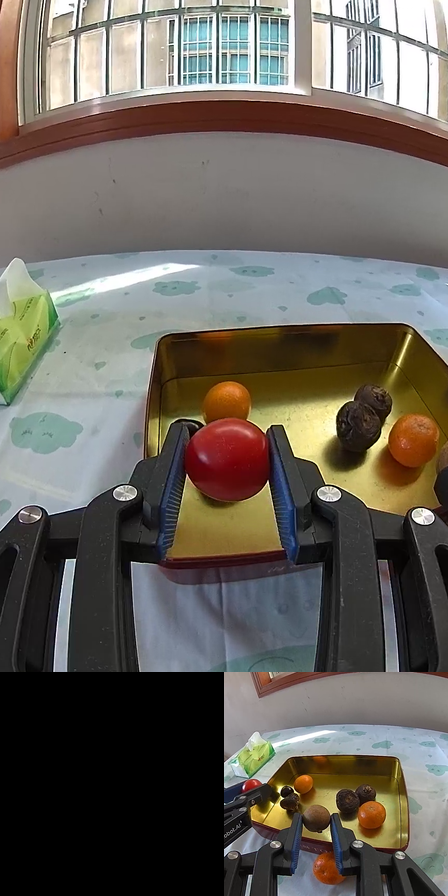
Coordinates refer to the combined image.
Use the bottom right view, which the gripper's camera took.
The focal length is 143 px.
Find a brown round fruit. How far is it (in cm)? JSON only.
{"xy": [316, 818], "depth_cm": 11.0}
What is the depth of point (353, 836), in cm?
8.7
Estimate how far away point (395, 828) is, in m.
0.178
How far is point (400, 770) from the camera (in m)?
0.209
